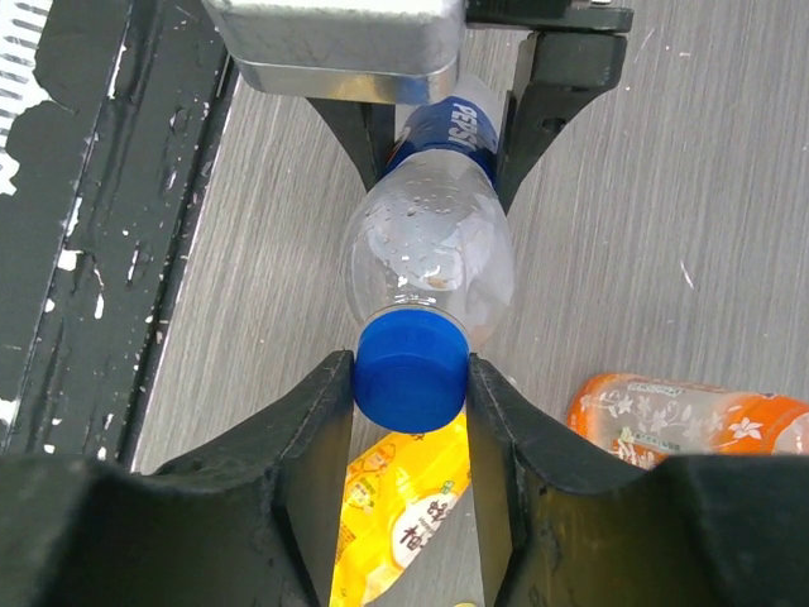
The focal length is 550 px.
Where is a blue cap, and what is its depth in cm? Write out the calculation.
Pixel: (411, 369)
Opposite edges: (402, 431), (421, 309)
Size in pixels = √((421 − 402)² + (431 − 309)²) = 123 px
Physical size ≈ 3.2 cm
Distance from the camera = focal length × physical size ÷ size in pixels = 550 × 3.2 ÷ 123 = 14.3 cm
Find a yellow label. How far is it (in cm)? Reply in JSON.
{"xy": [405, 507], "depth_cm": 32.5}
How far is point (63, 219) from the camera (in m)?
0.329
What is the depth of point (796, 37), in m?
0.490
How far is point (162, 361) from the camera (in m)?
0.343
